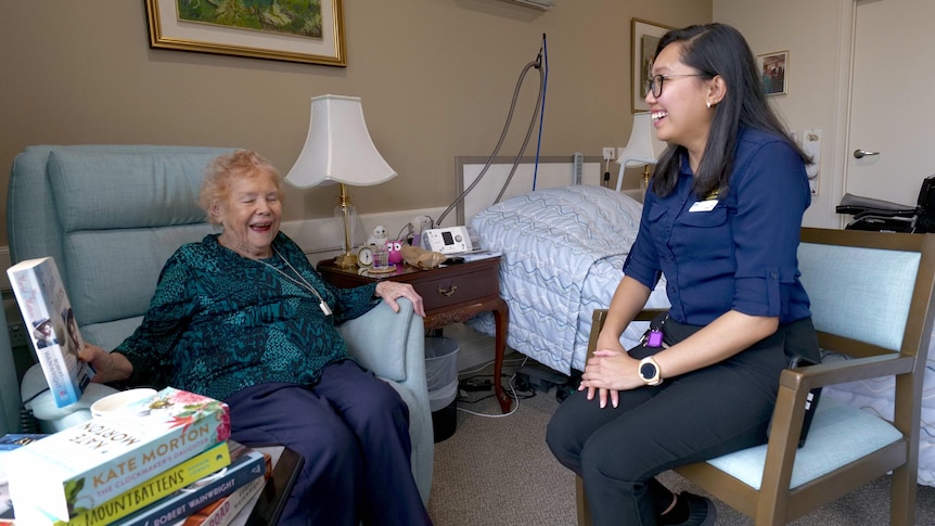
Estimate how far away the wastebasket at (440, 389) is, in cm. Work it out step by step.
Endpoints: (442, 336), (442, 441)
True size ≈ 37.9 cm
Apparent size = 441 - 336 = 105 px
Focal length ≈ 580 px
Distance from the camera = focal length · true size / apparent size = 580 · 37.9 / 105 = 209.4 cm
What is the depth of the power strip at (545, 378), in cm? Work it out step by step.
Endpoints: (515, 377), (568, 380)
True size ≈ 22.7 cm
Apparent size = √((568 - 515)² + (380 - 377)²) = 53 px
Distance from the camera = focal length · true size / apparent size = 580 · 22.7 / 53 = 248.4 cm
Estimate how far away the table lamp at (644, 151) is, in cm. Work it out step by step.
Endpoints: (649, 112), (618, 191)
True size ≈ 41.7 cm
Apparent size = √((649 - 618)² + (191 - 112)²) = 85 px
Distance from the camera = focal length · true size / apparent size = 580 · 41.7 / 85 = 284.5 cm
